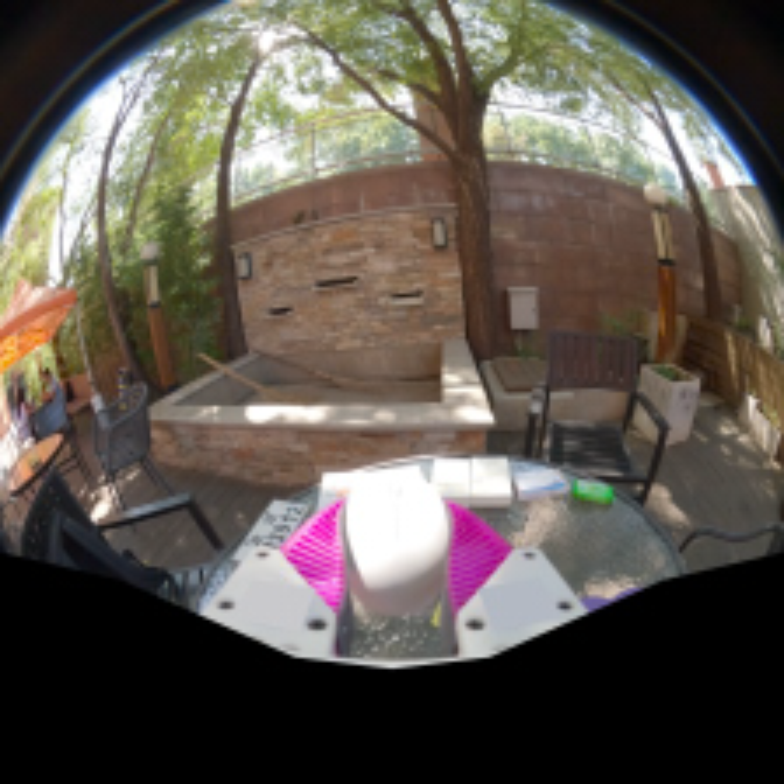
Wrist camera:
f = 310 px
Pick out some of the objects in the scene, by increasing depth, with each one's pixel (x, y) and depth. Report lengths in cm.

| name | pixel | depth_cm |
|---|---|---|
| purple object | [593, 603] | 26.2 |
| green plastic package | [596, 491] | 45.6 |
| white box | [488, 477] | 54.7 |
| black mesh chair | [575, 358] | 125.7 |
| lamp post | [152, 253] | 222.1 |

